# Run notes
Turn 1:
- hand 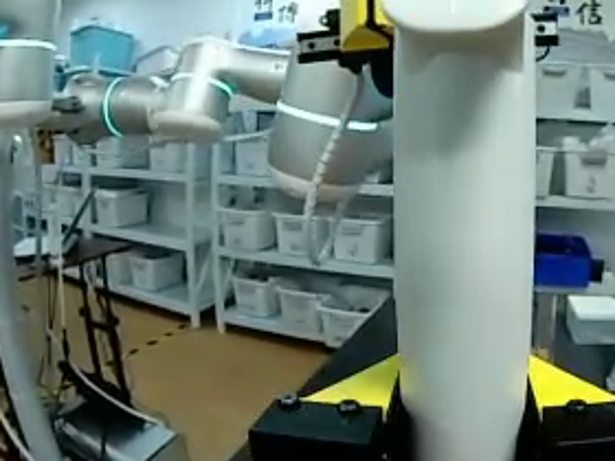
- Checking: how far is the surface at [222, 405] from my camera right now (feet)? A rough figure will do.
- Around 7 feet.
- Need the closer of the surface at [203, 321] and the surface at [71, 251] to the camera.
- The surface at [71, 251] sits closer.
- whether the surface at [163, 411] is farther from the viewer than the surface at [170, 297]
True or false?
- False
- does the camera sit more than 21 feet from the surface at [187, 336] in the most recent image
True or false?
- False
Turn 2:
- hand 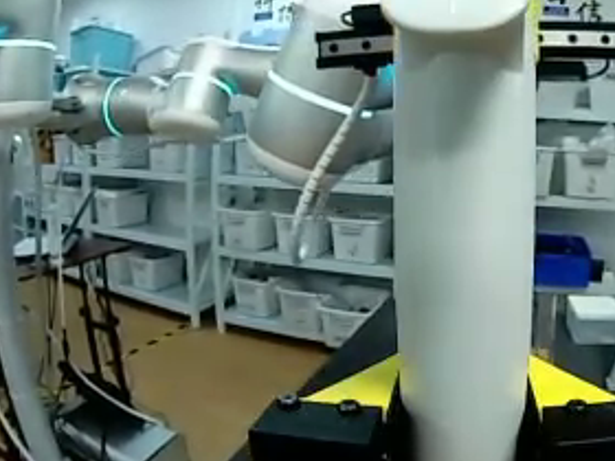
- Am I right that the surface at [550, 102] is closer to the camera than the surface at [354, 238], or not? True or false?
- True
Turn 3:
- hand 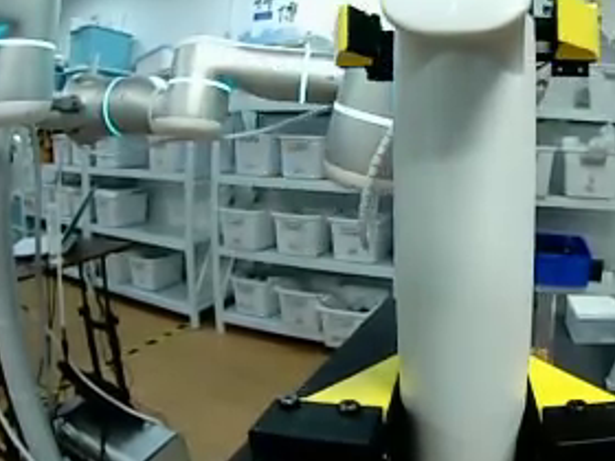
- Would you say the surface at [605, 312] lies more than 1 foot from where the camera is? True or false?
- True
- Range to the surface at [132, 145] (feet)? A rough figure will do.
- 11 feet from the camera.
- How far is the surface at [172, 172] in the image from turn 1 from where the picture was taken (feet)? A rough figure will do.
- 9 feet, roughly.
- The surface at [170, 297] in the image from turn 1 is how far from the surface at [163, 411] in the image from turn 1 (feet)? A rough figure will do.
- Somewhere around 4 feet.
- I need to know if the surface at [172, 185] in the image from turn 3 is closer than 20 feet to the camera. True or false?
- True
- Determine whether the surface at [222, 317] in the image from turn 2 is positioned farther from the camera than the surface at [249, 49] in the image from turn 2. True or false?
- True
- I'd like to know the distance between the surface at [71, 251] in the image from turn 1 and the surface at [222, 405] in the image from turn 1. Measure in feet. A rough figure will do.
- Looks like 3 feet.
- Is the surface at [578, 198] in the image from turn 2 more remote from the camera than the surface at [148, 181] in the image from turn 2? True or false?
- False
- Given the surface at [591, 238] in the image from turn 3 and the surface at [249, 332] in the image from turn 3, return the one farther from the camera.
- I'd go with the surface at [249, 332] in the image from turn 3.
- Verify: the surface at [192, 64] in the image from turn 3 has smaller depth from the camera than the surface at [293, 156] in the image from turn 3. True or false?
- True
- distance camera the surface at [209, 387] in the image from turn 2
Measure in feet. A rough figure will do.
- Roughly 7 feet.
